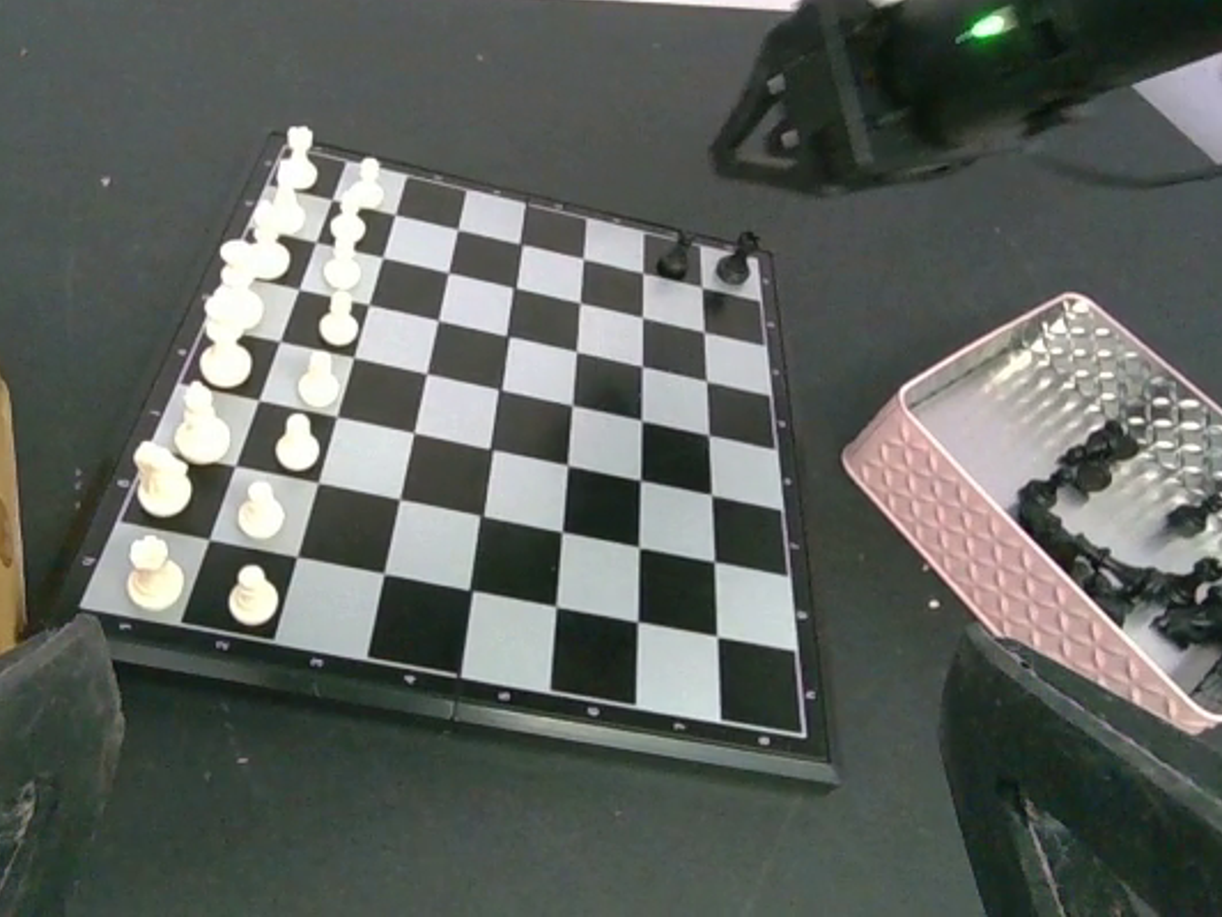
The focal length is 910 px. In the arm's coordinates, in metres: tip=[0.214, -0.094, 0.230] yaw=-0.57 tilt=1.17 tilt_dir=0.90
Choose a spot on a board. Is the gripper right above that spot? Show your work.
Board: pixel (540, 536)
Going straight down, the gripper lands: below the image
Error right in the image ≈ 0.051 m
Error up in the image ≈ 0.142 m
Image right, in the arm's axes = (cos(yaw), sin(yaw)) = (cos(-0.57), sin(-0.57)) = (0.842, -0.540)
Image up, in the arm's axes = (-sin(yaw), cos(yaw)) = (0.540, 0.842)
Move = error right × image right + error up × image up = 0.051 × (0.842, -0.540) + 0.142 × (0.540, 0.842) = (0.120, 0.092) m
Goal = tip + move = (0.214, -0.094) + (0.120, 0.092) = (0.334, -0.002) m
Length of the move = √(0.120² + 0.092²) = 0.151 m
Lined up (within 0.02 m)? 0.151 ≥ 0.02, so no
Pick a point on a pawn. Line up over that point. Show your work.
Pawn: pixel (256, 596)
Going straight down, the gripper lands: below the image
Error right in the image ≈ -0.049 m
Error up in the image ≈ 0.102 m
Image right, in the arm's axes = (cos(yaw), sin(yaw)) = (cos(-0.57), sin(-0.57)) = (0.842, -0.540)
Image up, in the arm's axes = (-sin(yaw), cos(yaw)) = (0.540, 0.842)
Move = error right × image right + error up × image up = -0.049 × (0.842, -0.540) + 0.102 × (0.540, 0.842) = (0.014, 0.112) m
Goal = tip + move = (0.214, -0.094) + (0.014, 0.112) = (0.228, 0.018) m
Length of the move = √(0.014² + 0.112²) = 0.113 m
Lined up already (within 0.02 m)? 0.113 ≥ 0.02, so no
